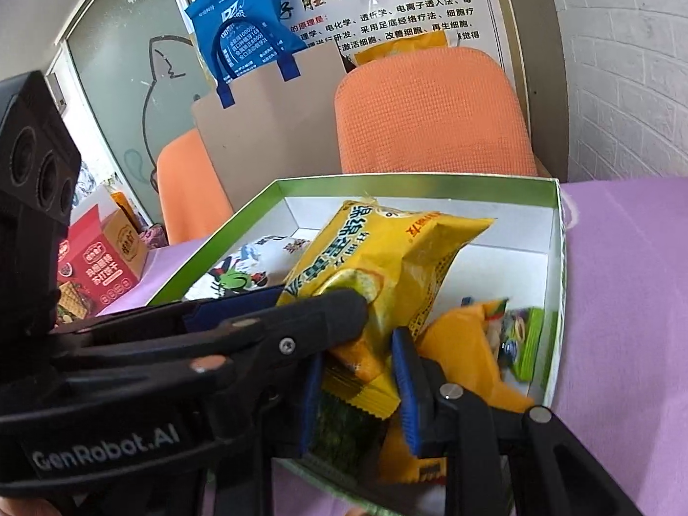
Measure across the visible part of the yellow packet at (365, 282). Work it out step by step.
Physical size ≈ 6.0 cm
Endpoints: (305, 251), (427, 314)
Size in the image = sqrt((427 - 305)^2 + (314 - 251)^2) = 137 px
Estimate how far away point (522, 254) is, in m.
0.217
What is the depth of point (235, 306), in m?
0.128
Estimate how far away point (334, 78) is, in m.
0.576
